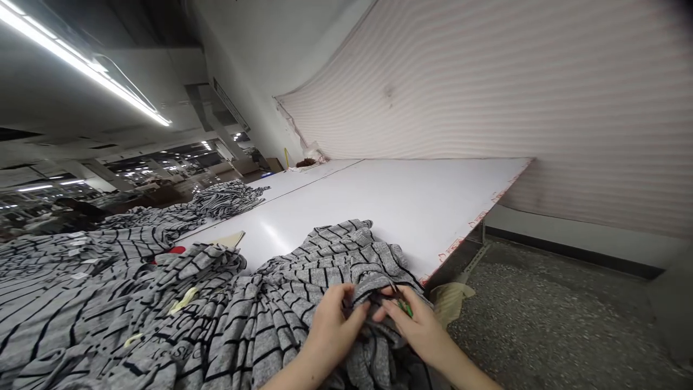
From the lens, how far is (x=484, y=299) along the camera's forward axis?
982 millimetres

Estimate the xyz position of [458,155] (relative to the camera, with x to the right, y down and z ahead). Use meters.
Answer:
(0.734, -0.343, 1.093)

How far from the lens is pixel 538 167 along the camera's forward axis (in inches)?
36.10

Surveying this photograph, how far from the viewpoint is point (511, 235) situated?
1367 millimetres

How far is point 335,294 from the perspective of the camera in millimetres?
278

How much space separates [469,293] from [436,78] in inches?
61.34

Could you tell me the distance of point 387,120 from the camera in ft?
4.032

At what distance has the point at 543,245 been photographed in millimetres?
1220

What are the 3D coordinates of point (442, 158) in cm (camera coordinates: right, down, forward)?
(67.4, -33.6, 117.1)

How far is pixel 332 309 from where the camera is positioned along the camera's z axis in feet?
0.840

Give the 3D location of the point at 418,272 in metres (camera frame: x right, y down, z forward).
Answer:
(0.186, 0.261, 0.431)

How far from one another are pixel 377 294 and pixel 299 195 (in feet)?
4.025

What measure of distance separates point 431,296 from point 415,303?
948 mm

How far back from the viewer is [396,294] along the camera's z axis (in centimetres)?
28.3

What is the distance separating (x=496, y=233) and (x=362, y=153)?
147.5 cm

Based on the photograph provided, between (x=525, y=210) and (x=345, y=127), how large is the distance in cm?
161.8

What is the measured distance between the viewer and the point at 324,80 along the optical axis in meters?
1.399
